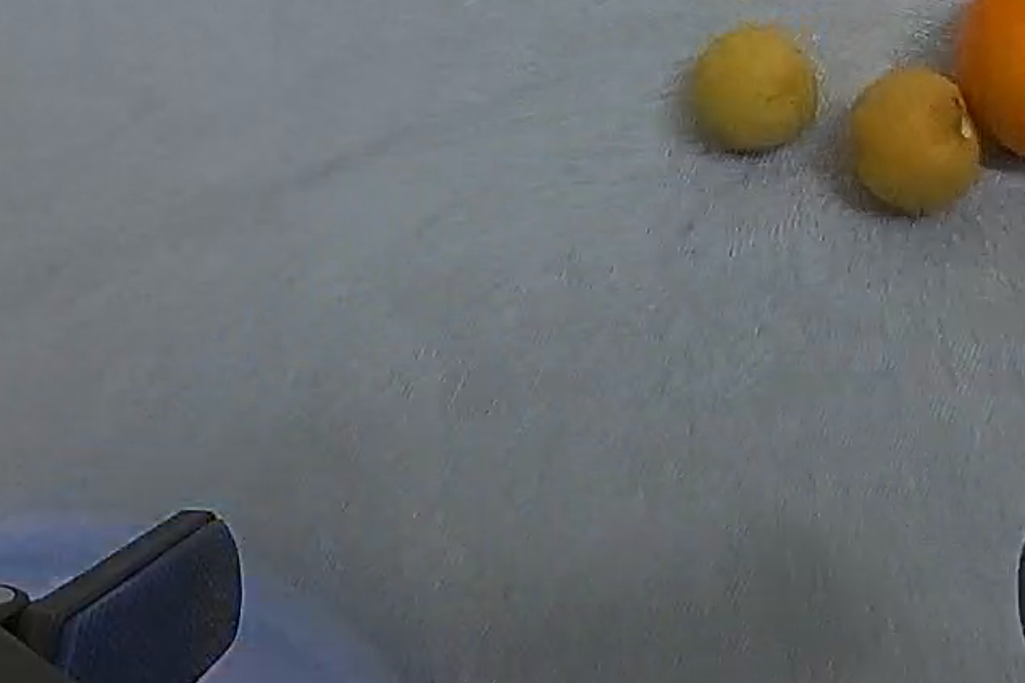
<question>How wide is the yellow-green round fruit at (748, 84), for grasping purposes? In cm, please.</question>
<answer>Close to 2.6 cm.</answer>
<question>From this vantage point, how far off is the grey cloth at (228, 136)? In cm, please.</question>
<answer>Its depth is about 27.9 cm.</answer>
